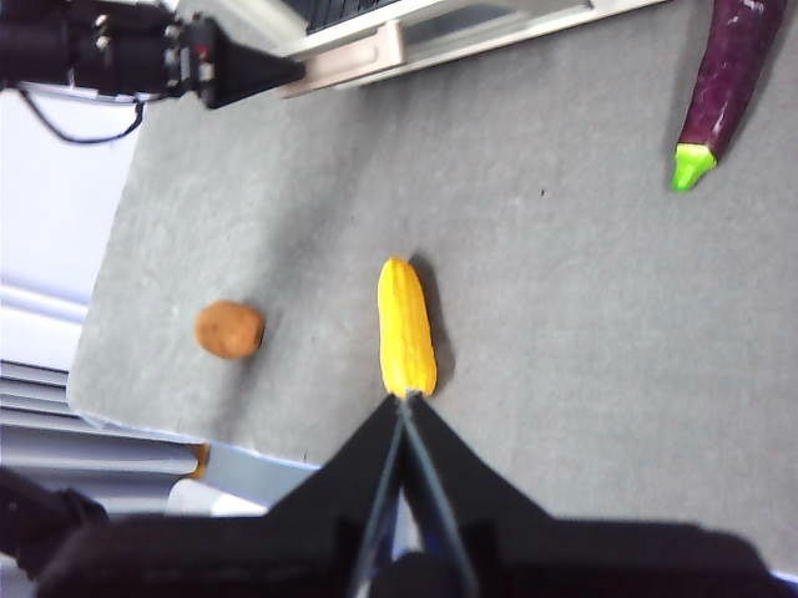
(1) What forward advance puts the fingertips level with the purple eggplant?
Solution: The forward distance from the fingertips along the tool axis to the purple eggplant is 290mm.
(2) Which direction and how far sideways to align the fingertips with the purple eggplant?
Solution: Taken left-right from the claw, the purple eggplant is located 220mm right.
